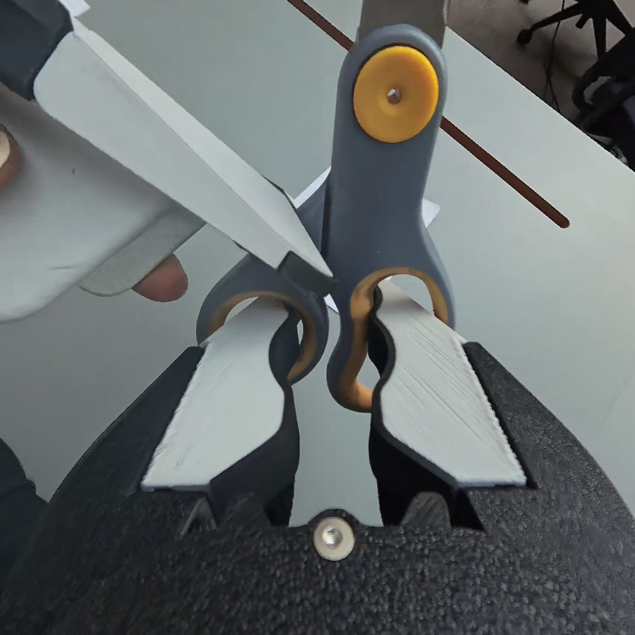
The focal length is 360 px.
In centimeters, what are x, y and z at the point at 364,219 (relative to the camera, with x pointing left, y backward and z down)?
(-1.3, -9.3, -2.6)

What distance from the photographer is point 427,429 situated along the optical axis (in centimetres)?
7.1

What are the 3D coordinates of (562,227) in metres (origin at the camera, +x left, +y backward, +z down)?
(-0.318, -0.440, -0.115)

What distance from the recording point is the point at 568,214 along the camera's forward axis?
448 mm

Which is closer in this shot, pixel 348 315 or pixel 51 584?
pixel 51 584

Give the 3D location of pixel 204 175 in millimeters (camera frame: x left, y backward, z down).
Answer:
(22, -73, -28)

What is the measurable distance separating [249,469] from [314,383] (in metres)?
0.28

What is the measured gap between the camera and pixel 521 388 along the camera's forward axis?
80 mm

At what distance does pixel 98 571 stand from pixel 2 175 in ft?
0.23

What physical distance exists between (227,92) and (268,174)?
133 mm

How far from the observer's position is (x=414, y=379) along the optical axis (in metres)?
0.08

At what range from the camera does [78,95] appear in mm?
62

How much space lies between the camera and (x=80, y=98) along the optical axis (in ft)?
0.20

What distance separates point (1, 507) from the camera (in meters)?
0.29

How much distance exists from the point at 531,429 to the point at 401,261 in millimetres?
51

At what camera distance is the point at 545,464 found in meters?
0.06

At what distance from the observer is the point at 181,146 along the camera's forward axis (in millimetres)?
70

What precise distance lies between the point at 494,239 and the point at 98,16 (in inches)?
22.60

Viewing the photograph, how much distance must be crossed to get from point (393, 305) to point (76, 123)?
0.279ft
